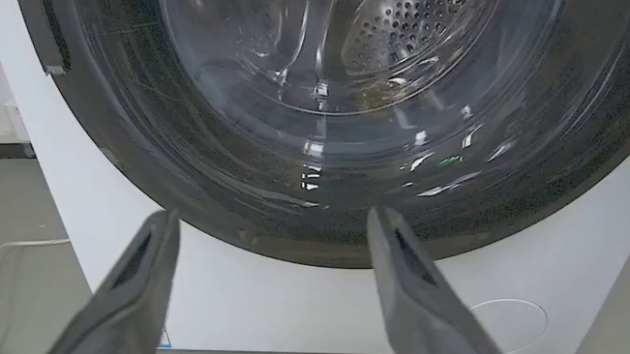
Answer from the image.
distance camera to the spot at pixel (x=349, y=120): 17.9 inches.
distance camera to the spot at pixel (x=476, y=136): 16.3 inches.
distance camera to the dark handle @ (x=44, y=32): 13.5 inches.
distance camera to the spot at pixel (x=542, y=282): 20.8 inches.
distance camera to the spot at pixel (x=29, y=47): 15.1 inches.
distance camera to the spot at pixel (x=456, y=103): 17.2 inches.
